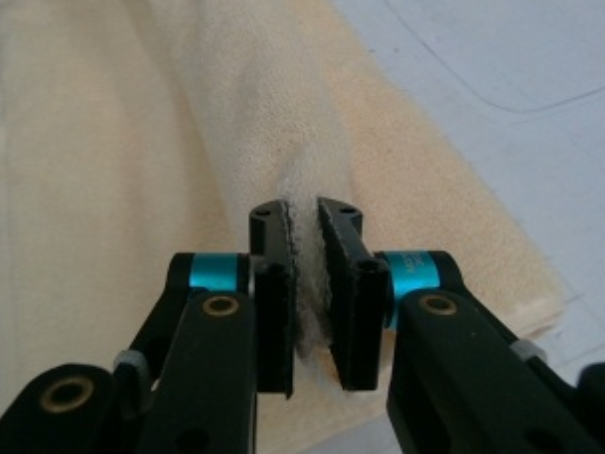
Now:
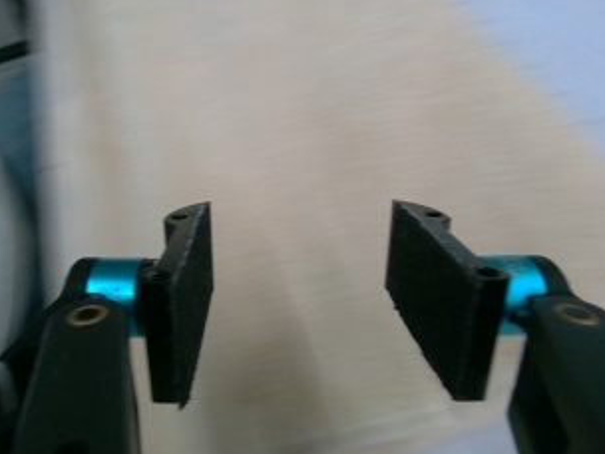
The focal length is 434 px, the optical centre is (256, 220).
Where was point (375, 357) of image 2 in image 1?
hidden
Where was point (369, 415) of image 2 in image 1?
hidden
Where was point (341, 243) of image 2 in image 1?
hidden
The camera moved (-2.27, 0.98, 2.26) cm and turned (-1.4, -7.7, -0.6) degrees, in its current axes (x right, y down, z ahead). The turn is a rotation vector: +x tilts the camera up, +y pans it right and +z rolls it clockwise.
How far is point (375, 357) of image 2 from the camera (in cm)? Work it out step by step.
In image 1: hidden, so can't triangulate
Depth: about 15.9 cm
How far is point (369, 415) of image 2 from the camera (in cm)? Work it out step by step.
In image 1: hidden, so can't triangulate
Depth: about 15.0 cm
